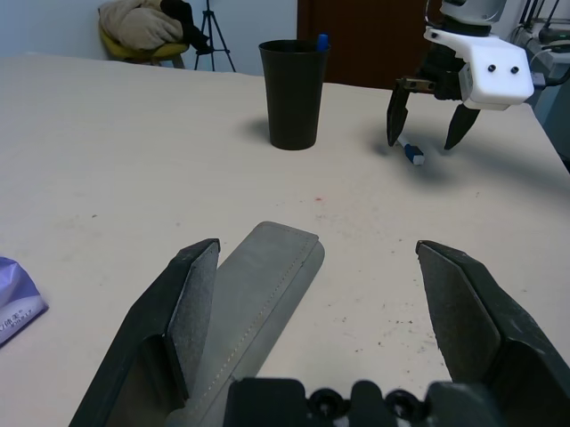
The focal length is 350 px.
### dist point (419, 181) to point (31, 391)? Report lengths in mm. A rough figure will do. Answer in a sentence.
It comes to 355 millimetres.

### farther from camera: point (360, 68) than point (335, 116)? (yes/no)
yes

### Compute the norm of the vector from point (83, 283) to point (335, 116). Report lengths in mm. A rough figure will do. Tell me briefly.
Estimated: 402 millimetres.

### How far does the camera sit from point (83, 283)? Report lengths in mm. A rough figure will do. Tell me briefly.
Approximately 247 millimetres.

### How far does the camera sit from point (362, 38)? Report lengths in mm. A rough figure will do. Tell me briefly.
1861 millimetres.

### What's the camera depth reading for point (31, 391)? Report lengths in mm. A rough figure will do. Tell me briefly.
About 183 millimetres from the camera.

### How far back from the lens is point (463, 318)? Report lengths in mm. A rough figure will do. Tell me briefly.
88 millimetres.

